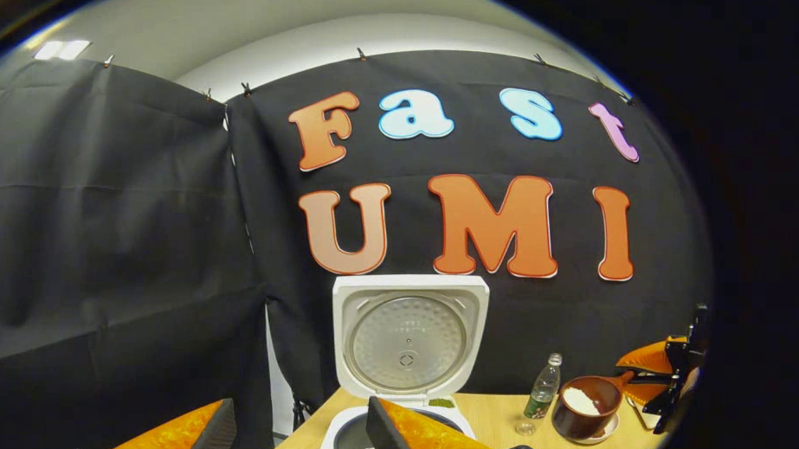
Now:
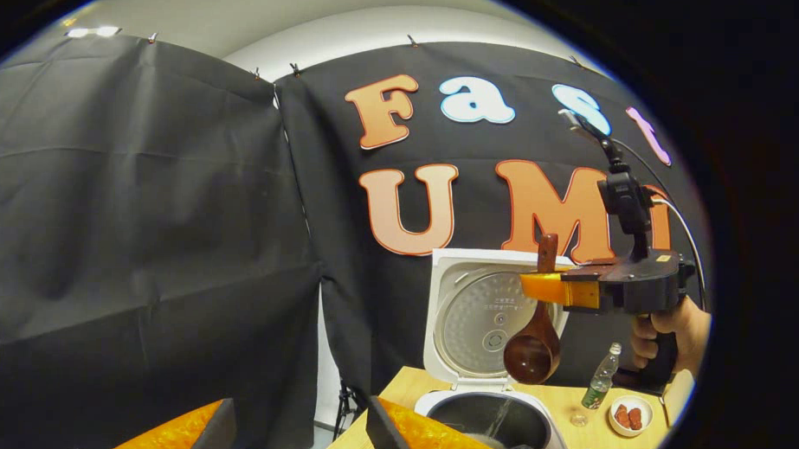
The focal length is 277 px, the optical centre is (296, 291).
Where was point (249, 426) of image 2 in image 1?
hidden
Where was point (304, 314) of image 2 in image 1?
[250, 333]
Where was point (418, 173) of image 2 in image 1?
[352, 194]
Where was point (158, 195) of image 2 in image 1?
[104, 227]
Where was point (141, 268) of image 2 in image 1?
[90, 296]
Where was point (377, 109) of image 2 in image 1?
[317, 129]
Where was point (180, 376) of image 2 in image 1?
[131, 394]
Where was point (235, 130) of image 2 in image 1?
[180, 157]
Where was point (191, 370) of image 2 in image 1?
[141, 388]
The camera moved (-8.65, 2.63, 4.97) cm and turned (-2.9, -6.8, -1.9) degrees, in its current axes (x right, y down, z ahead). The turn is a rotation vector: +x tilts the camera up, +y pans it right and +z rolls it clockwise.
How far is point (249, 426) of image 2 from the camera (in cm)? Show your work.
In image 1: hidden, so can't triangulate
Estimated depth ~ 88.1 cm
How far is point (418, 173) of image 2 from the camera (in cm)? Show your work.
In image 1: (352, 194)
Lens distortion: too large to triangulate
Estimated depth ~ 71.9 cm
